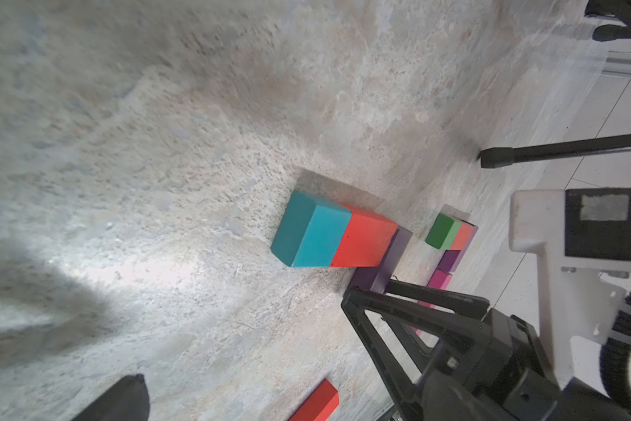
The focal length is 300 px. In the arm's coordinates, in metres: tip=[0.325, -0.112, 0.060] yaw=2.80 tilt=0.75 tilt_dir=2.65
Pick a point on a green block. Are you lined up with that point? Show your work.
Green block: pixel (443, 229)
Spot straight below the gripper: (210, 298)
Gap right in the picture ≈ 0.225 m
Gap up in the picture ≈ -0.066 m (measured parallel to the ground, though from here the point appears above the landing spot)
Picture right, in the arm's axes = (cos(yaw), sin(yaw)) = (cos(2.80), sin(2.80)) = (-0.942, 0.335)
Picture up, in the arm's axes = (-sin(yaw), cos(yaw)) = (-0.335, -0.942)
Move = gap right × picture right + gap up × picture up = 0.225 × (-0.942, 0.335) + (-0.066) × (-0.335, -0.942) = (-0.190, 0.138) m
Goal = tip + move = (0.325, -0.112) + (-0.190, 0.138) = (0.135, 0.026) m
Length of the move = √((-0.190)² + 0.138²) = 0.235 m
Lined up (within 0.02 m)? 0.235 ≥ 0.02, so no
